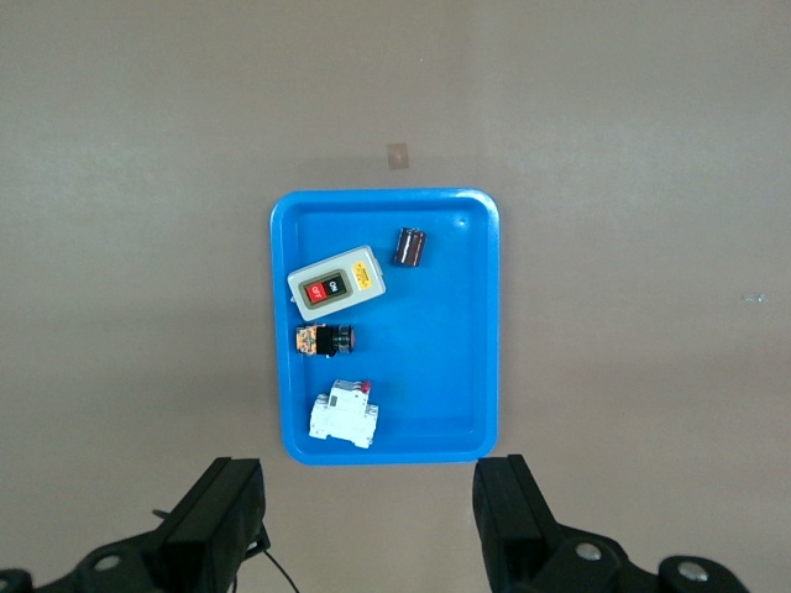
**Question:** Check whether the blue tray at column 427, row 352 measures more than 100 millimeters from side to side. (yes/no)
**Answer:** yes

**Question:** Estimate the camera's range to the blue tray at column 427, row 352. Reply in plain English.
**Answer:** Seen from the camera, the blue tray at column 427, row 352 lies at a depth of 601 millimeters.

